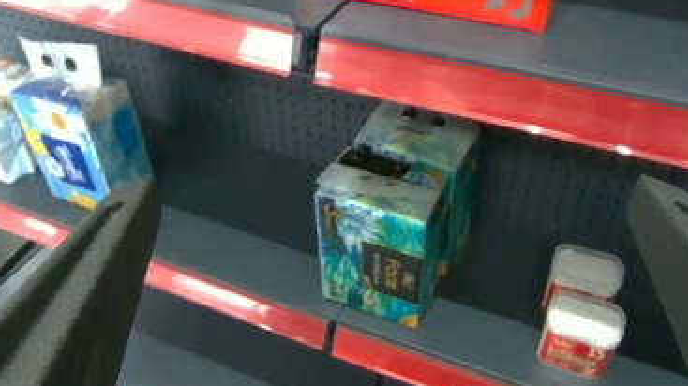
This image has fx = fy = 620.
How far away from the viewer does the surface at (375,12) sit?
It's 54.1 cm away.
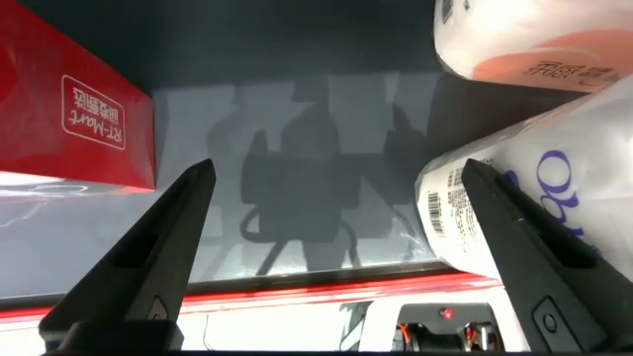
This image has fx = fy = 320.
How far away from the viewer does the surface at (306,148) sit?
It's 22.2 cm away.
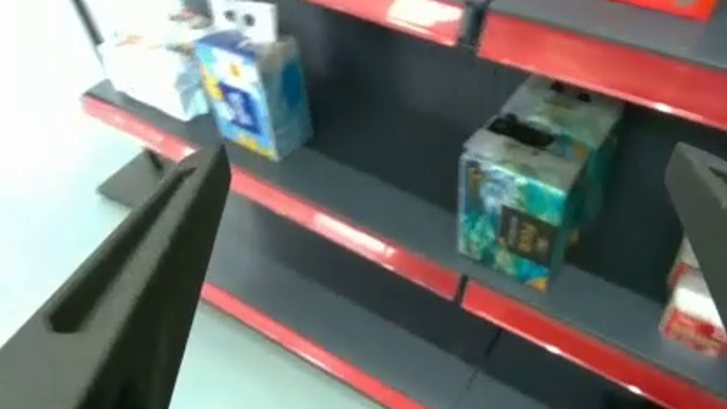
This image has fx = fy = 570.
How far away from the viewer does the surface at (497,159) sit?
It's 64.1 cm away.
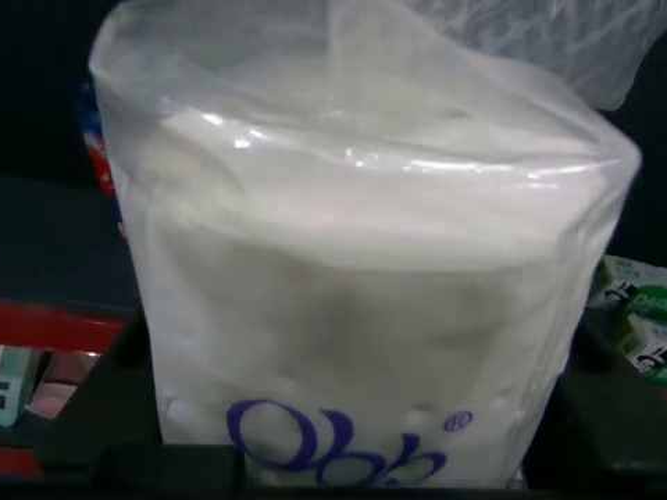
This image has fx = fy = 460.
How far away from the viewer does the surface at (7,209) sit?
It's 40.4 cm away.
